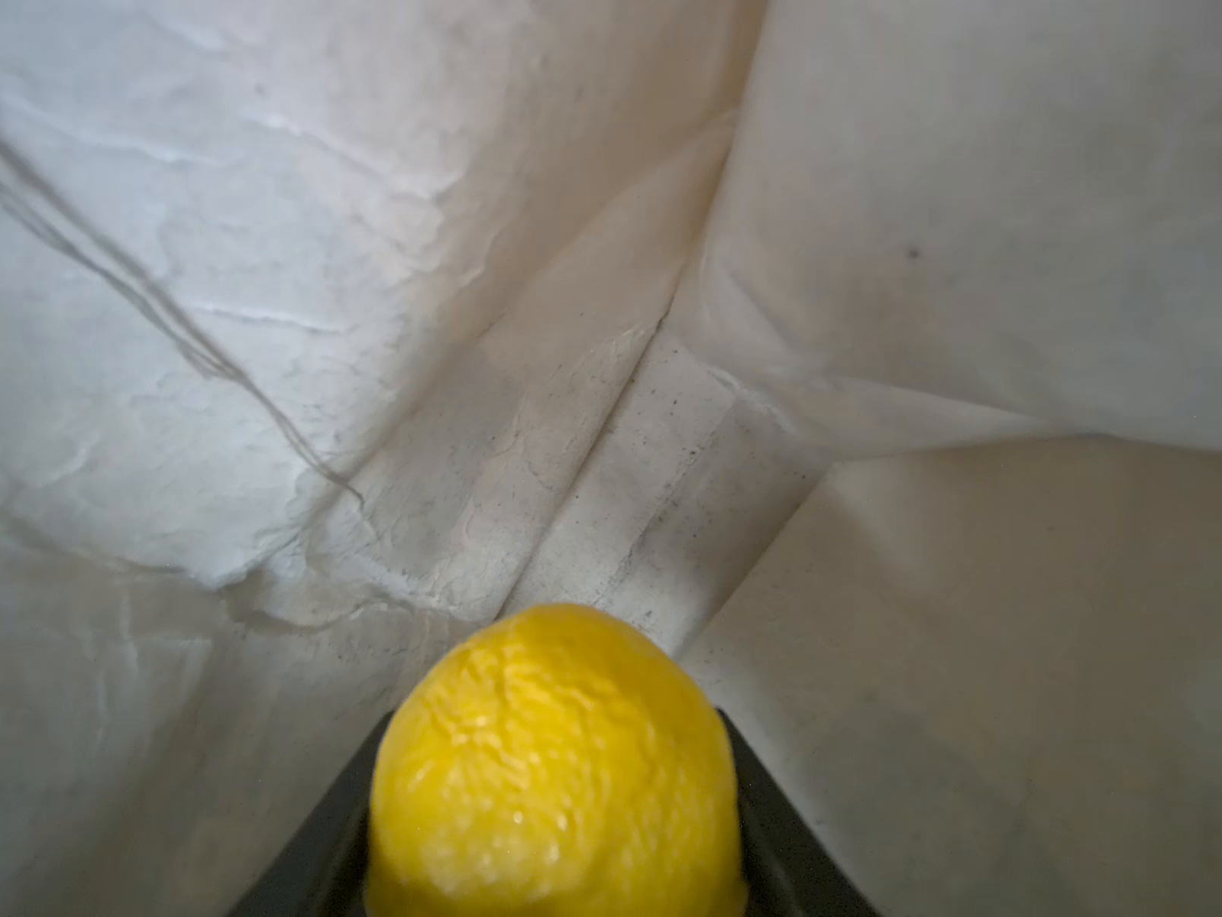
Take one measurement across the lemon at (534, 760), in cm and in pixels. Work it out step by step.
Real size ≈ 5.1 cm
Opposite edges: (376, 760), (732, 760)
Size in the image = 732 - 376 = 356 px
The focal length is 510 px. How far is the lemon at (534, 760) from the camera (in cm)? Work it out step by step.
Depth = focal length * real size / size in the image = 510 * 5.1 / 356 = 7.3 cm
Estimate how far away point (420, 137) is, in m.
0.06
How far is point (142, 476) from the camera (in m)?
0.09
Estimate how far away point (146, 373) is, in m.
0.08
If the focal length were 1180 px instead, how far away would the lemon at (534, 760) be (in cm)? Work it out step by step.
Depth = focal length * real size / size in the image = 1180 * 5.1 / 356 = 16.9 cm
